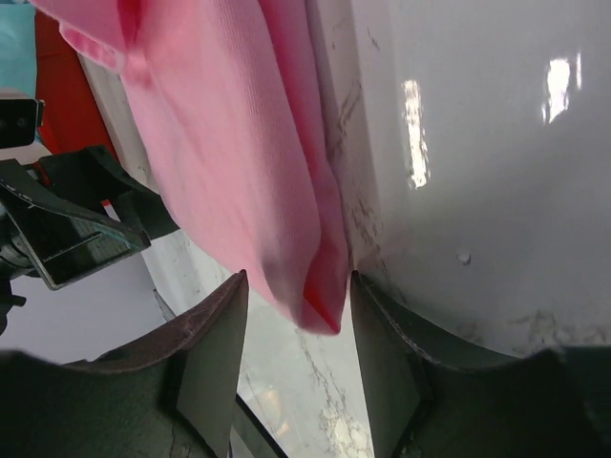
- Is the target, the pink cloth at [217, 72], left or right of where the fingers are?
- Looks like left.
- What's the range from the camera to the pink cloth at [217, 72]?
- Roughly 11.3 centimeters from the viewpoint.
